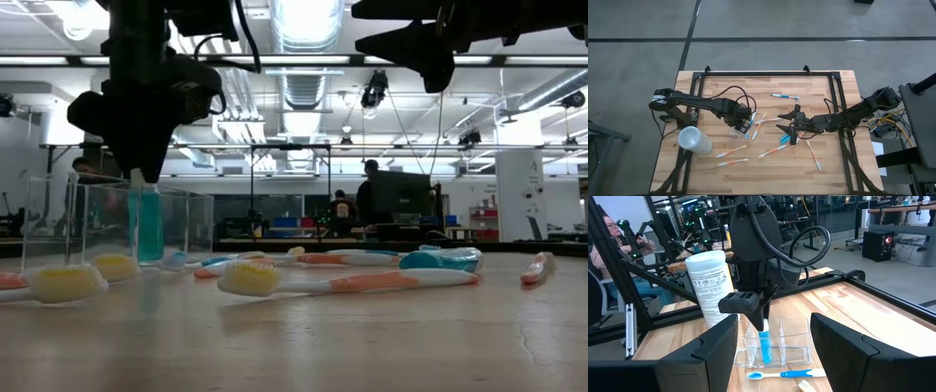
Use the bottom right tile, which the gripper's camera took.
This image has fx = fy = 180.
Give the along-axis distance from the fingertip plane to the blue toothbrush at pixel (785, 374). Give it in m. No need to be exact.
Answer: 0.17 metres
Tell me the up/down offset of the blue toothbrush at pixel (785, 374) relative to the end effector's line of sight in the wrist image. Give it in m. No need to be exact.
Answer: 0.21 metres down
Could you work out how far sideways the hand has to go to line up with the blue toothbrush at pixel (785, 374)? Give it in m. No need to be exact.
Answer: 0.04 metres to the right
